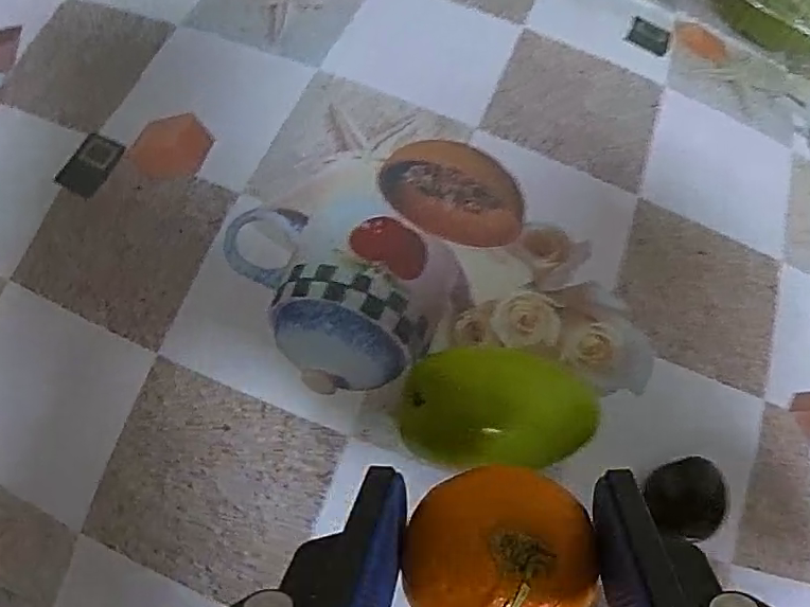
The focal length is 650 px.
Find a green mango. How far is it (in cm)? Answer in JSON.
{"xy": [499, 422], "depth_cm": 16.7}
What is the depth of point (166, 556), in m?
0.162
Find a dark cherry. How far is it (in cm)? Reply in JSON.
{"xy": [688, 496], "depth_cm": 18.2}
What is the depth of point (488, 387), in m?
0.169
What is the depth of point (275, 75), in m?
0.228
